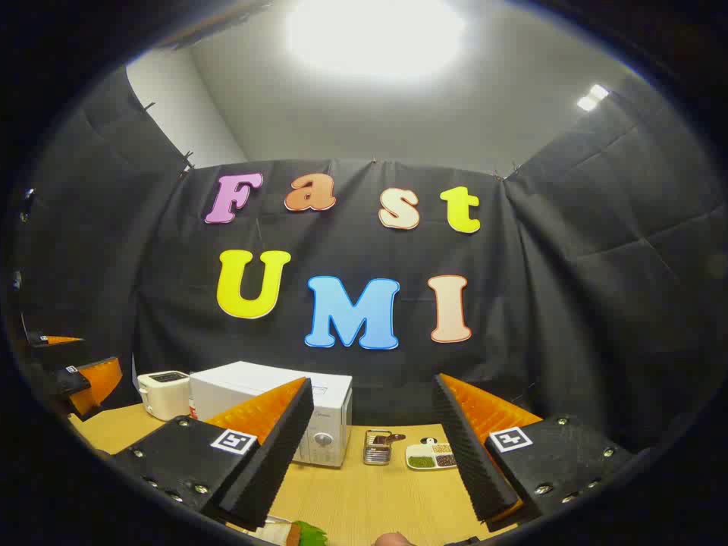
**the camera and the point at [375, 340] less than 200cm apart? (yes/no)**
yes

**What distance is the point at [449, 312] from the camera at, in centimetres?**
88.0cm

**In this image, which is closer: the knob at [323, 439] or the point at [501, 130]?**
the knob at [323, 439]

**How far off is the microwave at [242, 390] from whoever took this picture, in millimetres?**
458mm

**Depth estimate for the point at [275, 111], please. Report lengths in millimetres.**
1793mm

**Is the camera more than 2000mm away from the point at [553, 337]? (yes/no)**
no

